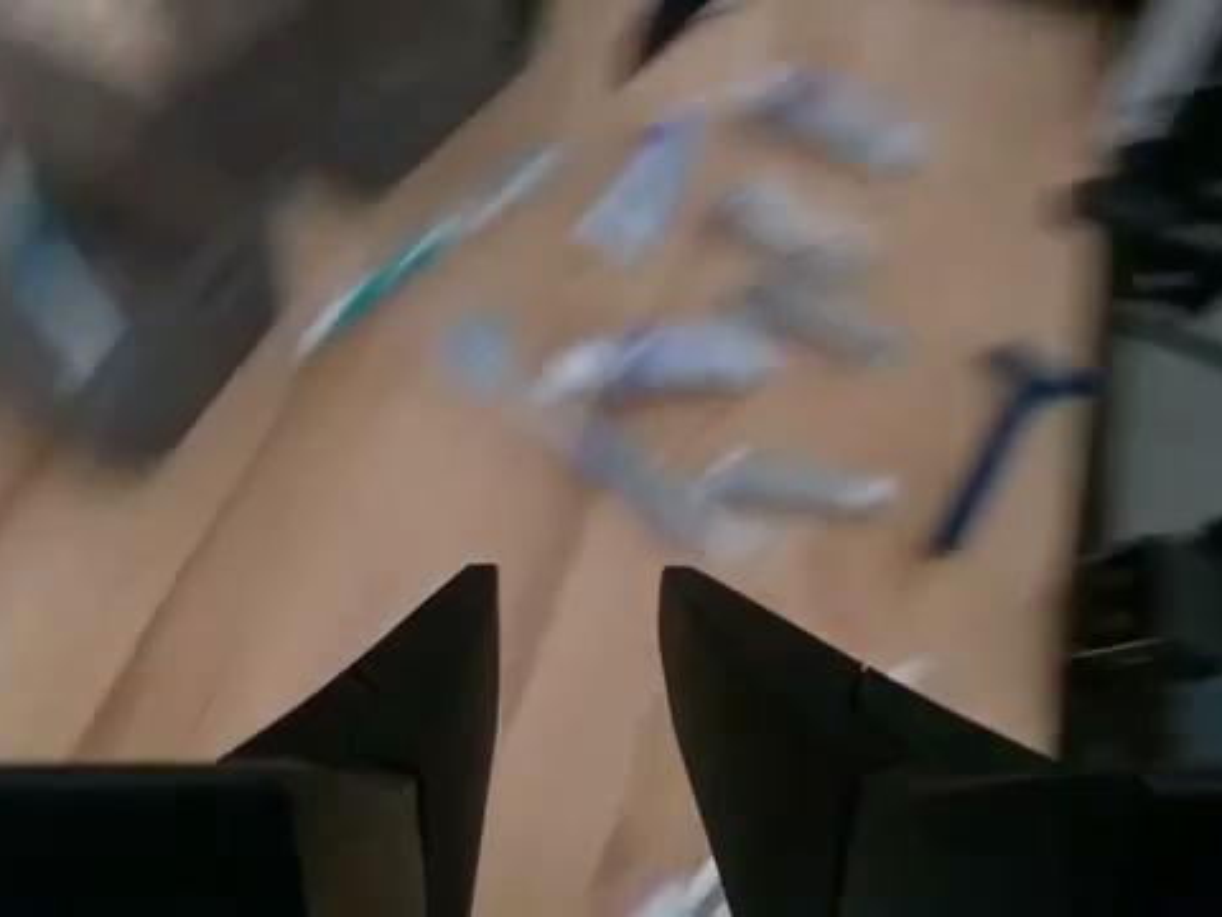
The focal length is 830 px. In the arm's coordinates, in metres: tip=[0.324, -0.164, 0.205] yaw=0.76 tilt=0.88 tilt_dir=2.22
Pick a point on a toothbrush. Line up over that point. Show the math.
Toothbrush: at (464, 225)
Where the gripper would land: (456, 815)
Offset right in the image ≈ -0.008 m
Offset up in the image ≈ 0.268 m
Image right, in the arm's axes = (cos(yaw), sin(yaw)) = (cos(0.76), sin(0.76)) = (0.725, 0.689)
Image up, in the arm's axes = (-sin(yaw), cos(yaw)) = (-0.689, 0.725)
Move = offset right × image right + offset up × image up = -0.008 × (0.725, 0.689) + 0.268 × (-0.689, 0.725) = (-0.190, 0.189) m
Target = tip + move = (0.324, -0.164) + (-0.190, 0.189) = (0.134, 0.025) m
Length of the move = √((-0.190)² + 0.189²) = 0.268 m
Lined up before moving (within 0.02 m)? 0.268 ≥ 0.02, so no
